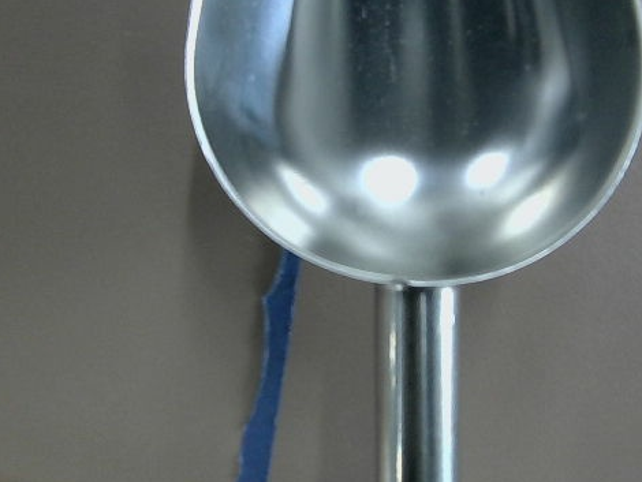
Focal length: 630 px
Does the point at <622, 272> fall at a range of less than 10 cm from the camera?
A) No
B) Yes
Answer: A
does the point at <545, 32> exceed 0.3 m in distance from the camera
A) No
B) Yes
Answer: A
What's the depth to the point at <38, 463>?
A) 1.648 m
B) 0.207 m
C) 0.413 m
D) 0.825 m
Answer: B
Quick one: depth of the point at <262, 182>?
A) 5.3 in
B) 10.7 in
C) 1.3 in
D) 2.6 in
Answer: A
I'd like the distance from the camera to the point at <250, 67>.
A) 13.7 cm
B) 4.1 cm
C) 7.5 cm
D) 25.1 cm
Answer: A
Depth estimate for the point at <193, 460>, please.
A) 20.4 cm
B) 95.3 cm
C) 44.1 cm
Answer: A
